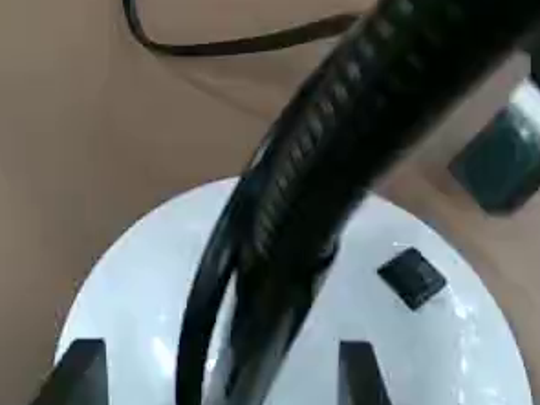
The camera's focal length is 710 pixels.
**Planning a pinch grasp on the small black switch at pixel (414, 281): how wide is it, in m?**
0.016

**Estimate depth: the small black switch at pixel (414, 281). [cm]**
21.9

